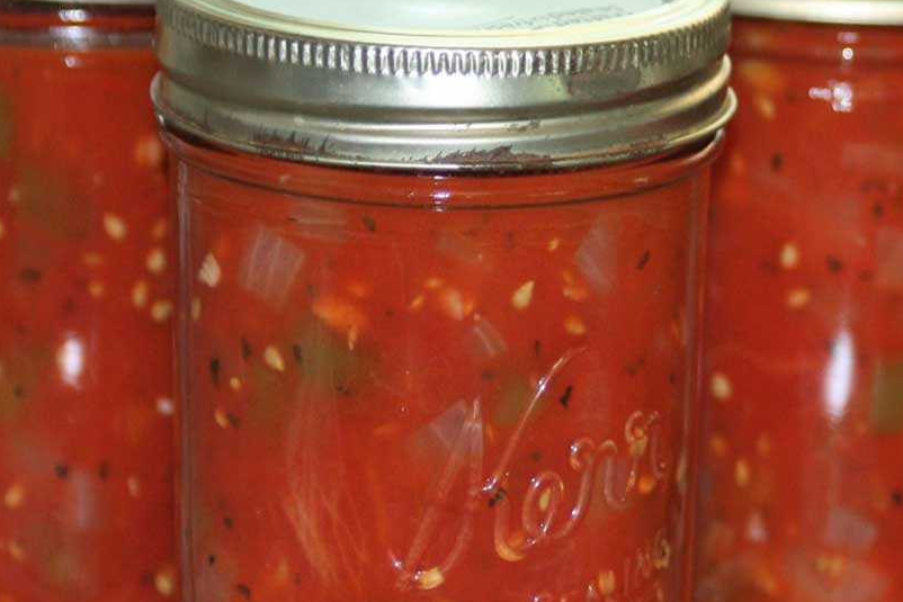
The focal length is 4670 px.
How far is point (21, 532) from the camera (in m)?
0.81
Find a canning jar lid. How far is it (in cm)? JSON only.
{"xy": [439, 44], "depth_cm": 69.8}
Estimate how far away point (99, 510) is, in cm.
81.0
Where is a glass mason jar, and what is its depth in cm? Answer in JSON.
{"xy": [439, 395], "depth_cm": 71.4}
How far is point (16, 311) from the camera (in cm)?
80.0
